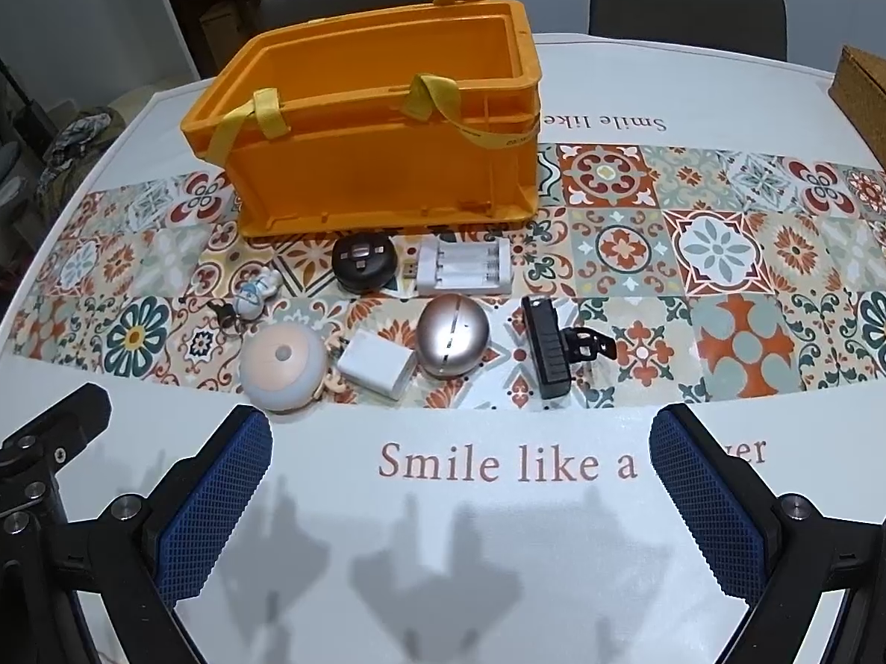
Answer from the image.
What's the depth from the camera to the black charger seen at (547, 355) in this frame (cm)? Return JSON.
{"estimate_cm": 29.8}
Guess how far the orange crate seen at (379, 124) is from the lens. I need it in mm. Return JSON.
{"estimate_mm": 321}
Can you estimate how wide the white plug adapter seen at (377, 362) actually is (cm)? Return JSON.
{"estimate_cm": 5.2}
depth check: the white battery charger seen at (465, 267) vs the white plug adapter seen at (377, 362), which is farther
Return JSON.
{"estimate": "white battery charger"}
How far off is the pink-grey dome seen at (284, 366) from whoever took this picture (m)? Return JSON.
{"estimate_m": 0.306}
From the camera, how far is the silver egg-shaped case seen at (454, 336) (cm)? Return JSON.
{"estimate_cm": 31.3}
